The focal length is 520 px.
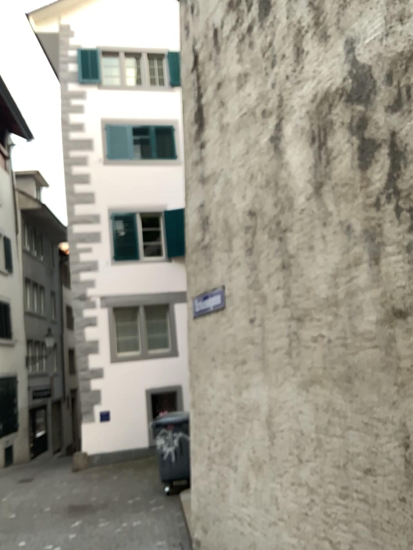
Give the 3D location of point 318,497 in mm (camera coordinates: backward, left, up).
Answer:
(-3569, -768, -1519)

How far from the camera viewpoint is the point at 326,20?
11.9 ft

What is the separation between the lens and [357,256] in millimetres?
3246

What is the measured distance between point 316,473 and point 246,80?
350 cm

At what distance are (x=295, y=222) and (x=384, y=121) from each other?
1.12 m

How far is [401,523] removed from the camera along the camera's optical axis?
286 cm

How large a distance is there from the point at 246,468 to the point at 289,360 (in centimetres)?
124

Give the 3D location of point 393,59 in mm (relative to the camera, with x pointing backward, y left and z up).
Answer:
(-2957, -1073, 1239)

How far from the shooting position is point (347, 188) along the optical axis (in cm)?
333

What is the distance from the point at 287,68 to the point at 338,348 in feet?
7.38

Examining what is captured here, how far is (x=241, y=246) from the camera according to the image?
16.0 ft

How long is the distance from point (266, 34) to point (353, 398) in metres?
3.20

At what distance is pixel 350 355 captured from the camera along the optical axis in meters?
3.31

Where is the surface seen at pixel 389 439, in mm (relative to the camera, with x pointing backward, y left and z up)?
(-2964, -1036, -935)

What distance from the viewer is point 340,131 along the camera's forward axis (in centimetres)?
342

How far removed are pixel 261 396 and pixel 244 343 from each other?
1.79ft

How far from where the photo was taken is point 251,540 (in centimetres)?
444

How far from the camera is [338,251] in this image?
3.43m
